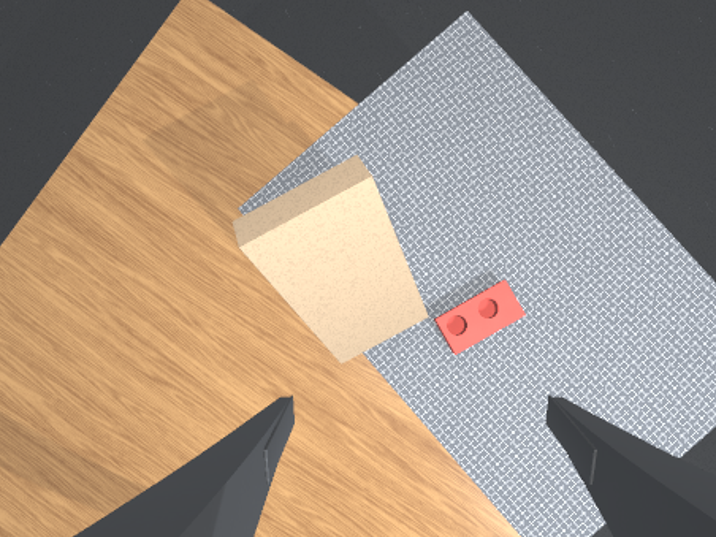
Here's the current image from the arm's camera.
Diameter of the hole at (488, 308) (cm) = 2.7 centimeters
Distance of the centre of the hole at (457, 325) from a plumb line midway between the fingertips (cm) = 7.9 centimeters
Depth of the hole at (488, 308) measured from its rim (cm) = 1.9 centimeters
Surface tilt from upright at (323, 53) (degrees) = 90 deg
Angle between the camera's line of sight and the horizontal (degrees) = 81 deg
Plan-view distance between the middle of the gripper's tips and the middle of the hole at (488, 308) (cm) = 12.5 centimeters
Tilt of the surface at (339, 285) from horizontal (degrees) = 54 deg
